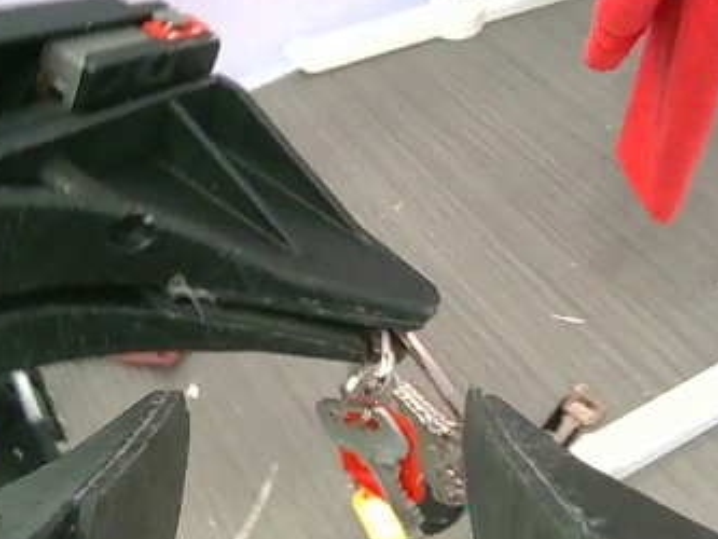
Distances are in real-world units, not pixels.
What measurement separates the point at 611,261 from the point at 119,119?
0.561 metres

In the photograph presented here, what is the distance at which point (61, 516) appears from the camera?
0.287ft

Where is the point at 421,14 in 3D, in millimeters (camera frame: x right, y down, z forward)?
(65, -265, 896)

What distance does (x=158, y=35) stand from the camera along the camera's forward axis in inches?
7.55

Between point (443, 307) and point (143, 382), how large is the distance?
0.242 meters

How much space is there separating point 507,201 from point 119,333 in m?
0.593

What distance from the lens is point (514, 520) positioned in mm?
109

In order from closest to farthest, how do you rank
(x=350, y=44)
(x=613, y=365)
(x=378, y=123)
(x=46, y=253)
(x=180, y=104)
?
(x=46, y=253) < (x=180, y=104) < (x=613, y=365) < (x=378, y=123) < (x=350, y=44)

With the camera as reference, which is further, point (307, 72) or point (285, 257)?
point (307, 72)

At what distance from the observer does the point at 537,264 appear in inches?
27.04

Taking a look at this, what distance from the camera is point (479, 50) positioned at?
2.905 ft

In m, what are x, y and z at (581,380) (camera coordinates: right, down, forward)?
(0.159, 0.080, 0.609)

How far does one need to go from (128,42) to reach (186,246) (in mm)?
50

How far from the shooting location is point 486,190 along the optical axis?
0.748m

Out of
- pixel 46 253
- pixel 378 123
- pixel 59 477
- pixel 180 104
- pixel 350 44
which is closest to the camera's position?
pixel 59 477

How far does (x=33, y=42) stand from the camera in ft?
0.551

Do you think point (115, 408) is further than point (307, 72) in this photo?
No

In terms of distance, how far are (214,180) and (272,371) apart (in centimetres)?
46.3

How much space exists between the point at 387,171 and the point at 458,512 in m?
0.575

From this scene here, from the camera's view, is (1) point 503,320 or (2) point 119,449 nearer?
(2) point 119,449

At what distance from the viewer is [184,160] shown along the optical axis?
195mm

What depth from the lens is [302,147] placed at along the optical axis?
816mm

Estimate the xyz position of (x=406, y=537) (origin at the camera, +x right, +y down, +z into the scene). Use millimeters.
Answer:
(31, 174, 542)
